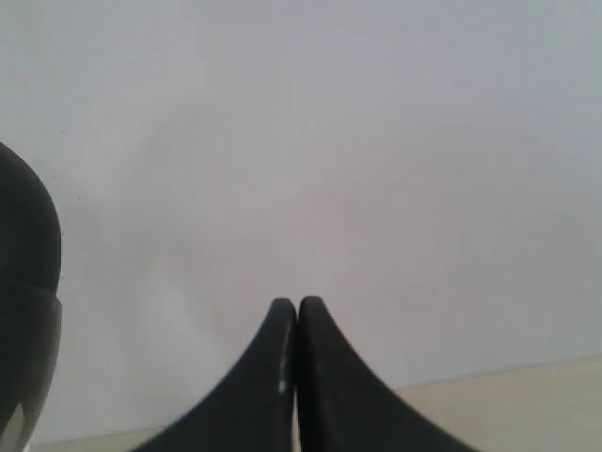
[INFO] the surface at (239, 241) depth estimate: 66.2cm
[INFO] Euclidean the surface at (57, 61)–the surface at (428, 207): 52.7cm
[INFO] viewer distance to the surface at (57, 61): 60.8cm
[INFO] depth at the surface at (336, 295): 67.8cm
